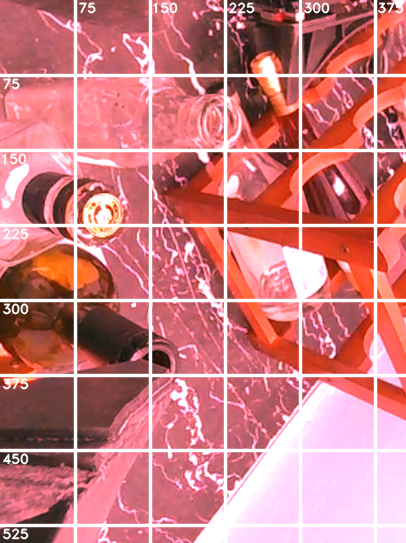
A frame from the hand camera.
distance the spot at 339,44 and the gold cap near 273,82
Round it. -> About 7 cm, straight-line.
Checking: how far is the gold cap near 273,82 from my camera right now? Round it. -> The depth is 61 cm.
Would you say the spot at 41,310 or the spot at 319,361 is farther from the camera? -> The spot at 319,361, by depth.
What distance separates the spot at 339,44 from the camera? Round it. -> Approximately 58 cm.
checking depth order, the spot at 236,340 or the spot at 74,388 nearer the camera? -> The nearer one is the spot at 74,388.
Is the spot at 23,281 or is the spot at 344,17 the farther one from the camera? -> Probably the spot at 344,17.
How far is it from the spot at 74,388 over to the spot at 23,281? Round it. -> Roughly 22 cm.
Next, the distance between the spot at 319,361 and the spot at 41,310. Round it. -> roughly 37 cm
